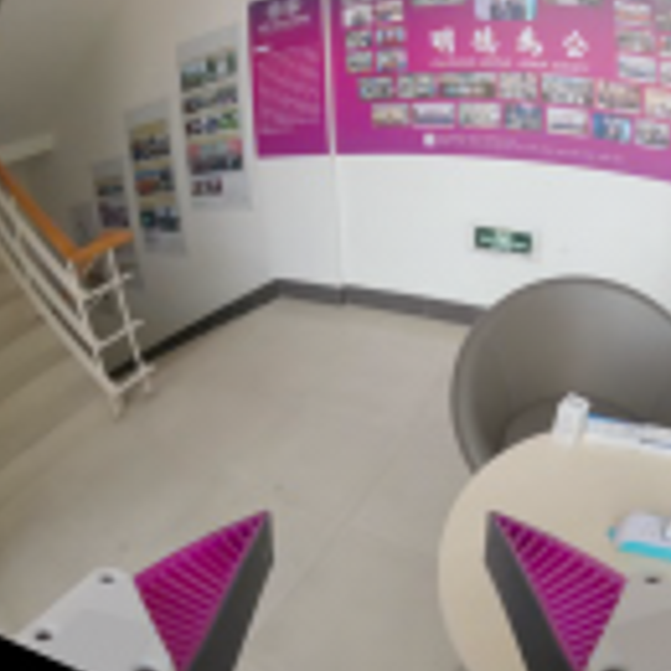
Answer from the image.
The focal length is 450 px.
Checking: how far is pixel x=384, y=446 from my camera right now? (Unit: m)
1.90
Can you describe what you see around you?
I'm in an indoor area with a pale floor and white walls, with a staircase and its railing on the left. Pink and photo-covered posters hang on the walls, above a small green sign. On the right, a rounded grey chair stands behind a pale table with a few items on it, and my two gripper fingers are at the bottom.
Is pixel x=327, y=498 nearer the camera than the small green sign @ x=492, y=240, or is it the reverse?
pixel x=327, y=498
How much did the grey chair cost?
I can't tell from the photo.
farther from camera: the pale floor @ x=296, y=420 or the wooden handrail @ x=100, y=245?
pale floor
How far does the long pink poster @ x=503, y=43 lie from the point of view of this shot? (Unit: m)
1.86
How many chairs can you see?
Just one.
